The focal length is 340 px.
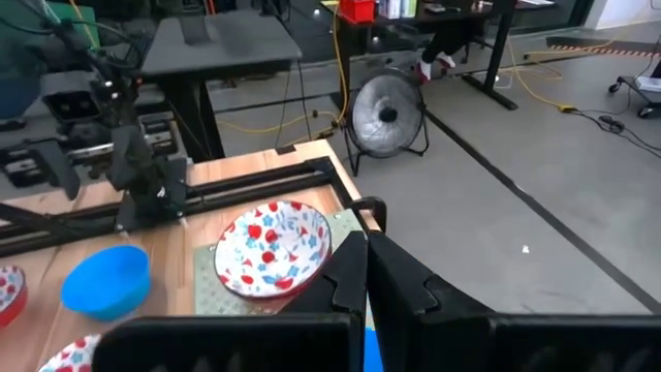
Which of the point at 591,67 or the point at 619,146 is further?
the point at 591,67

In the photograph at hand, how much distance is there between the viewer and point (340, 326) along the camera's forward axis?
0.034 m

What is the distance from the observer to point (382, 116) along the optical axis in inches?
84.75

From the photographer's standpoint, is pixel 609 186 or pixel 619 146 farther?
pixel 619 146

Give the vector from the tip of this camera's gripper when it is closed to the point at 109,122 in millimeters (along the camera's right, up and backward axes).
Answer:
(-293, 98, -305)

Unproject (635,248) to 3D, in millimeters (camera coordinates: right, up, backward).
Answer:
(1527, -317, -1681)

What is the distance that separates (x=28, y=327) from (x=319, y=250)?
0.483 metres

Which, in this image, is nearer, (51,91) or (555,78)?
(51,91)

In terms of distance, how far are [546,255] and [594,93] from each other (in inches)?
93.70

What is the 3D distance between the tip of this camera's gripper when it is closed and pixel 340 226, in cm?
34.9

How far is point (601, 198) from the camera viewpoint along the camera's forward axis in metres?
1.989

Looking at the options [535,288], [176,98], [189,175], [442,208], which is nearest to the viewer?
[189,175]

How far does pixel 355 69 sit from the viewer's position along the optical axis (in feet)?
11.839

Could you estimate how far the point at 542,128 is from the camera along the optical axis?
2667mm

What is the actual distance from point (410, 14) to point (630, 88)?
8.081 ft

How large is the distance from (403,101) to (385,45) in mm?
1824

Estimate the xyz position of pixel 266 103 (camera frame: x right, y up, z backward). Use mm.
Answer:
(-650, 783, -3169)

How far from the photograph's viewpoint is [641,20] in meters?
4.230

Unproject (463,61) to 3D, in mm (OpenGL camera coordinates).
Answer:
(1490, 1455, -3876)

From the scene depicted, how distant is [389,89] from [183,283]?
73.41 inches

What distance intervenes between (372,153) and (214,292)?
1877 millimetres

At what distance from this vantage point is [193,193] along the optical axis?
0.710 meters

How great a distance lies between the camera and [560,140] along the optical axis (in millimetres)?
2533

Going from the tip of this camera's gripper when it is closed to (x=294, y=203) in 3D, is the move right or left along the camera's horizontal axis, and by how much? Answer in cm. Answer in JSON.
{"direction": "left", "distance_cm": 5.7}

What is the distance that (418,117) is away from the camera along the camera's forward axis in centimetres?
225.0

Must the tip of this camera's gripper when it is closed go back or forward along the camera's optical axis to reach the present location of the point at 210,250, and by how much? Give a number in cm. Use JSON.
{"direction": "forward", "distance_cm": 32.0}

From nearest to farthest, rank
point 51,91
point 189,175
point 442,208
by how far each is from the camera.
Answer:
point 51,91
point 189,175
point 442,208
